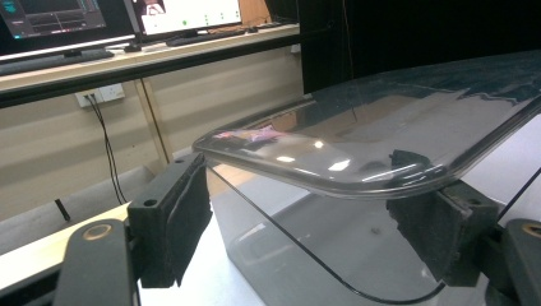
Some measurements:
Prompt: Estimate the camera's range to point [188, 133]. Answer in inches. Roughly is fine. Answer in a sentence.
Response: Point [188, 133] sits 58 in from the camera.

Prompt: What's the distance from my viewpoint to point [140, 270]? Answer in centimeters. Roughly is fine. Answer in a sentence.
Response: From the lens, point [140, 270] is about 7 cm away.

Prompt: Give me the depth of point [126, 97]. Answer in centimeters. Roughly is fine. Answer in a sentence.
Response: Point [126, 97] is at a depth of 121 cm.

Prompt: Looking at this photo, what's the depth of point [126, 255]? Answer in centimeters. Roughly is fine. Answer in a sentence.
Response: Point [126, 255] sits 6 cm from the camera.

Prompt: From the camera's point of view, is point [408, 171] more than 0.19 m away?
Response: no

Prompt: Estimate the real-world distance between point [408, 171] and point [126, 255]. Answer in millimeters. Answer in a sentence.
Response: From point [408, 171] to point [126, 255] it is 75 mm.

